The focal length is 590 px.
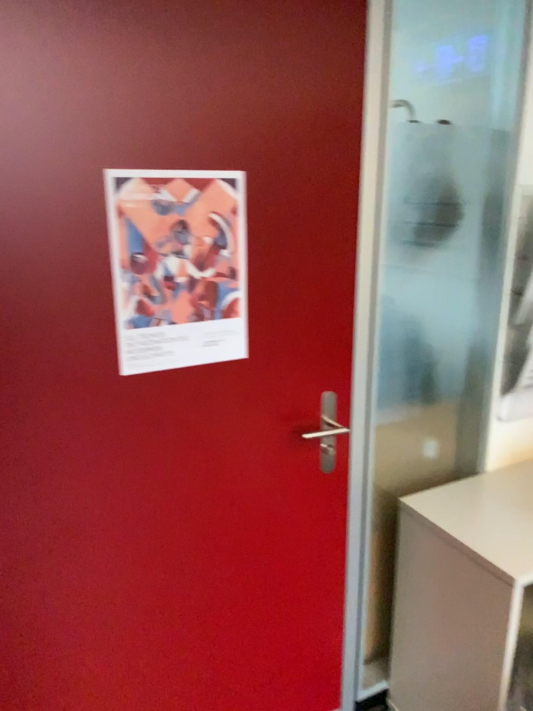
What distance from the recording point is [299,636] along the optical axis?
1.66 meters

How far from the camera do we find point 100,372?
4.03 feet

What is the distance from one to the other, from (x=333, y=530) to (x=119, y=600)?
0.59 metres

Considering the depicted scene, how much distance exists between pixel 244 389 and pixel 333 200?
489 mm

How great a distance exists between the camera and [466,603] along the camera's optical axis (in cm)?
154

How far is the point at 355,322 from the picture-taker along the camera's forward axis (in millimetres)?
1482

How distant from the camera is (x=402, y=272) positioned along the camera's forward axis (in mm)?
2883

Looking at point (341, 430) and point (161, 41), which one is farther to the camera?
point (341, 430)

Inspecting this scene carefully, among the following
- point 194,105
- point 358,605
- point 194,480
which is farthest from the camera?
point 358,605

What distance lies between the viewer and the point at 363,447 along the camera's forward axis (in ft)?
5.19

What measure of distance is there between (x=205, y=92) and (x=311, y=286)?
486 mm

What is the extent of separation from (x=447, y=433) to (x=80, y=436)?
3.96 feet

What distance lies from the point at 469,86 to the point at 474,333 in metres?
0.76

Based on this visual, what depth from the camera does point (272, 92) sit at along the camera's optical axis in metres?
1.25

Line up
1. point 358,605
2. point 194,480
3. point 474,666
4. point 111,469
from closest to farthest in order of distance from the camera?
1. point 111,469
2. point 194,480
3. point 474,666
4. point 358,605

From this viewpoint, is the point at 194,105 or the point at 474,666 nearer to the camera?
the point at 194,105

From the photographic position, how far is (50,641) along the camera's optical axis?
51.7 inches

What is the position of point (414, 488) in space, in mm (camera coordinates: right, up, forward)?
(484, -460, 1922)

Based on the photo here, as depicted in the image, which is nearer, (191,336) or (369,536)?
(191,336)

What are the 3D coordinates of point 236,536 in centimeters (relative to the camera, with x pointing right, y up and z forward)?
(-7, -47, 148)

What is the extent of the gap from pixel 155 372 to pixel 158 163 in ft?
1.42

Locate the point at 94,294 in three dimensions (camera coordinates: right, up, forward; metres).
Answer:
(-0.34, 0.11, 1.19)

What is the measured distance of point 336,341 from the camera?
58.1 inches
